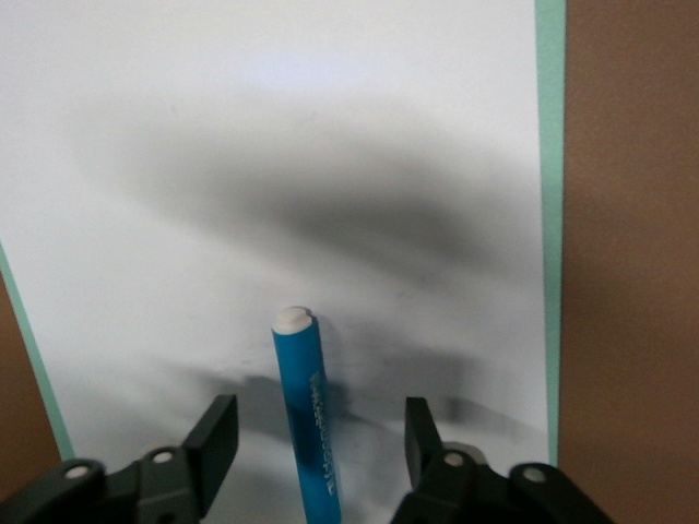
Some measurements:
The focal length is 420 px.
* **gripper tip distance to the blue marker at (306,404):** 1 cm.
